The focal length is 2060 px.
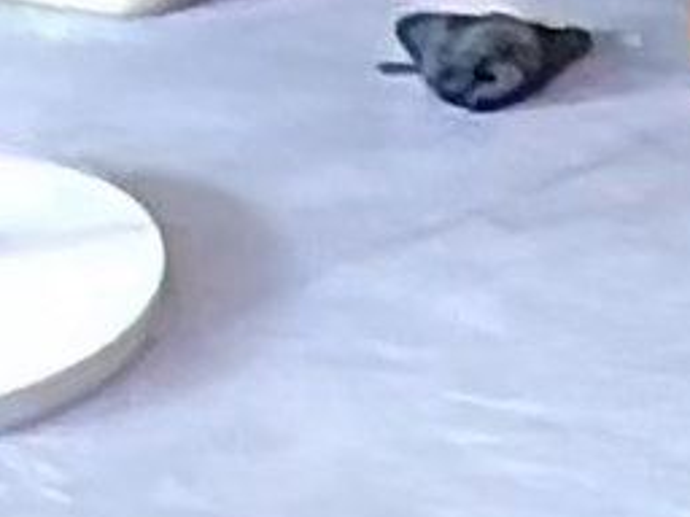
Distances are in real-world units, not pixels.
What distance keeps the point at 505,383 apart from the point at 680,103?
407 mm

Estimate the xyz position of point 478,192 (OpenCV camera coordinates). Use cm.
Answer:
(10.3, -5.1, 159.8)

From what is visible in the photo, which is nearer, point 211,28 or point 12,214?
point 12,214

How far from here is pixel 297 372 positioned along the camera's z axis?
140.1 cm

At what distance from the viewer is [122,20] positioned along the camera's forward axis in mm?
1604

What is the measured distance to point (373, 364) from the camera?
1423mm

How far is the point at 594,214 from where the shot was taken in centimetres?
161.4

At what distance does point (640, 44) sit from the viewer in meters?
1.76

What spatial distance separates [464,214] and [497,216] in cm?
2.5

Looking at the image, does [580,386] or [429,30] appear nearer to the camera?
[580,386]

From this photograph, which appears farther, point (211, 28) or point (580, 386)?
point (211, 28)

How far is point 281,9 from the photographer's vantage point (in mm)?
1676

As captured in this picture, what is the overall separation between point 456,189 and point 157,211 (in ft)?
0.81

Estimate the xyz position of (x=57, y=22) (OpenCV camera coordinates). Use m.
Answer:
(-0.211, -0.175, 1.578)

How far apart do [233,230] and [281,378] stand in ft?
0.43

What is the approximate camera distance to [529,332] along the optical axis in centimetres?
150.1

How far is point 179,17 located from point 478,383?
1.284 feet

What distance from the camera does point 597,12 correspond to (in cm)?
176.6

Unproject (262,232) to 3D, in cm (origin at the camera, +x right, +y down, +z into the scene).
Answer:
(-5.7, -1.8, 148.4)

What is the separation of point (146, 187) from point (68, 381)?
0.17m

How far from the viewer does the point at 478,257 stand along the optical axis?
5.060 feet
